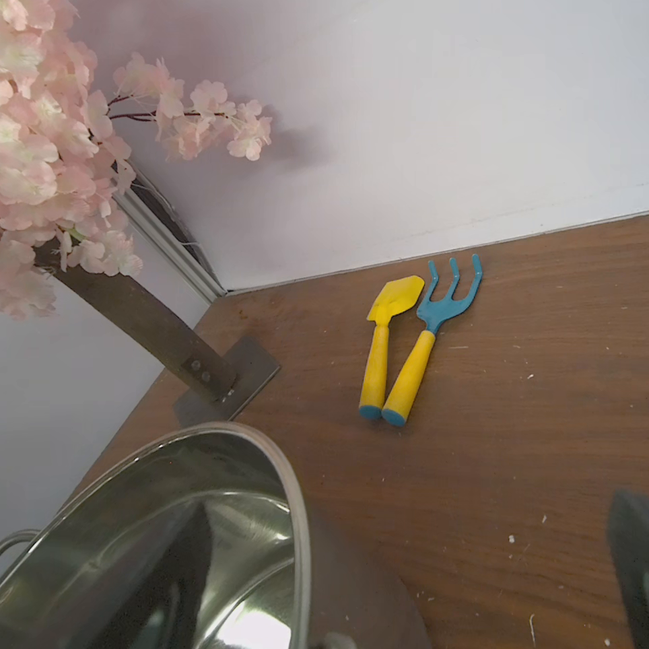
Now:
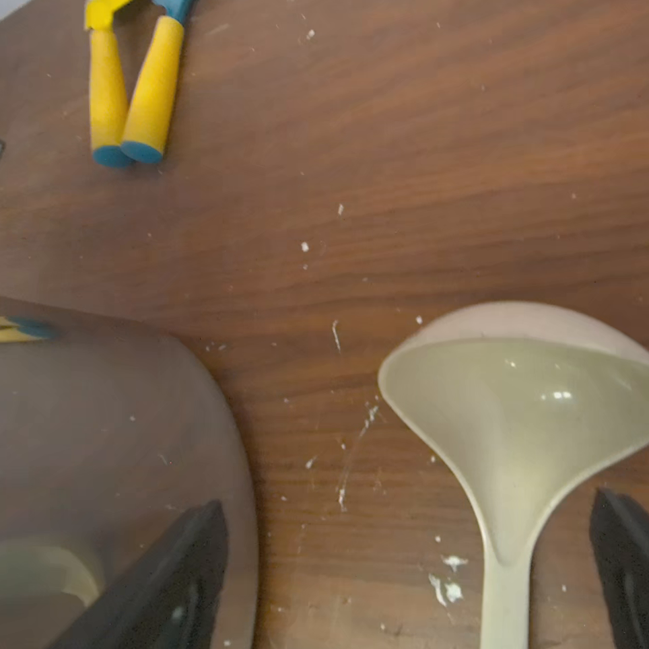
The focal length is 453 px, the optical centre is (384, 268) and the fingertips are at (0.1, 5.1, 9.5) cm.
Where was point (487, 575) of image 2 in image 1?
out of view
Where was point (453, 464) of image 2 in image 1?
out of view
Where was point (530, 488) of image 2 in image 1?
out of view
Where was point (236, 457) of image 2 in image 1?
out of view
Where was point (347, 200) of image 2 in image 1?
[550, 514]
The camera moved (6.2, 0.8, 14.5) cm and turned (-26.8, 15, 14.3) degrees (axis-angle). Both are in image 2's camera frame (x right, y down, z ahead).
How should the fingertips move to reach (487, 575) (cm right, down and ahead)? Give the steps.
Same point in image 1: out of view, so can't triangulate
Depth ≈ 16.3 cm
Right of the camera ≈ 3.7 cm
Down from the camera ≈ 10.3 cm
Offset = (right, down, depth) - fingertips = (3.7, 10.3, 16.3) - (0.1, 5.1, 9.5) = (3.6, 5.2, 6.8) cm
Between the fingers? no
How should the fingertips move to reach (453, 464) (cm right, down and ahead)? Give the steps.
Same point in image 1: out of view, so can't triangulate
Depth ≈ 16.8 cm
Right of the camera ≈ 2.5 cm
Down from the camera ≈ 6.8 cm
Offset = (right, down, depth) - fingertips = (2.5, 6.8, 16.8) - (0.1, 5.1, 9.5) = (2.4, 1.7, 7.3) cm
Between the fingers? no
